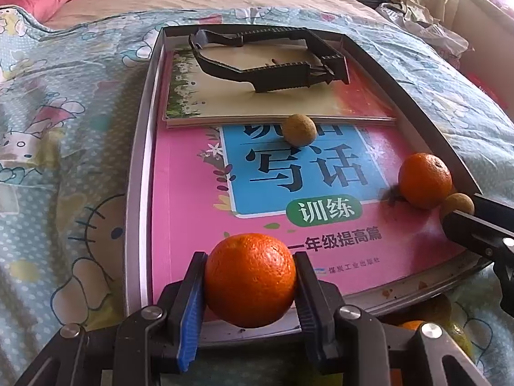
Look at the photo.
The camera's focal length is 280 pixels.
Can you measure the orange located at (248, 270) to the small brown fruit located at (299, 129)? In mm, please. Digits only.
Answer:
119
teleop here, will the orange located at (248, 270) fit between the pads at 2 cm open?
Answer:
No.
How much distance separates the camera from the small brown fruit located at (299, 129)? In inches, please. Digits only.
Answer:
7.4
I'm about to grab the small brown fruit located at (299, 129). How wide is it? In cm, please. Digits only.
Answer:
2.4
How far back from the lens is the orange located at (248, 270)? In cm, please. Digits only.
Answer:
9.6
